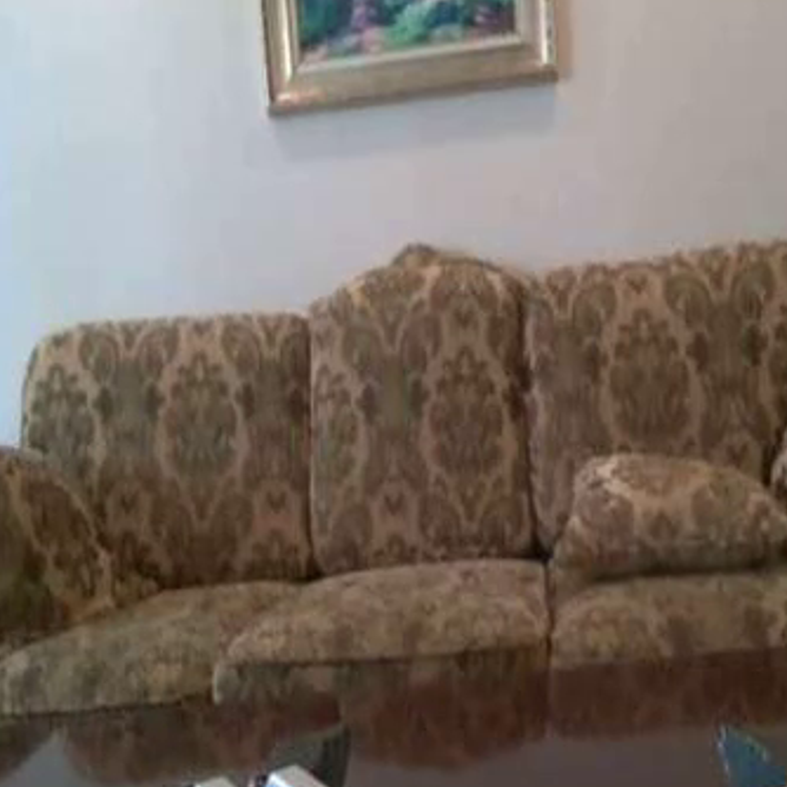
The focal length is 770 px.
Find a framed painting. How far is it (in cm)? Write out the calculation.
Pixel: (380, 5)
Opposite edges: (264, 15), (553, 4)
Size in pixels = √((553 − 264)² + (15 − 4)²) = 289 px
Physical size ≈ 78.3 cm
Depth = focal length × physical size ÷ size in pixels = 770 × 78.3 ÷ 289 = 208.6 cm
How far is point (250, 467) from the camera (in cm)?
184.9
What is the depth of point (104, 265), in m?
2.17
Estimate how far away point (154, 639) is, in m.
1.38
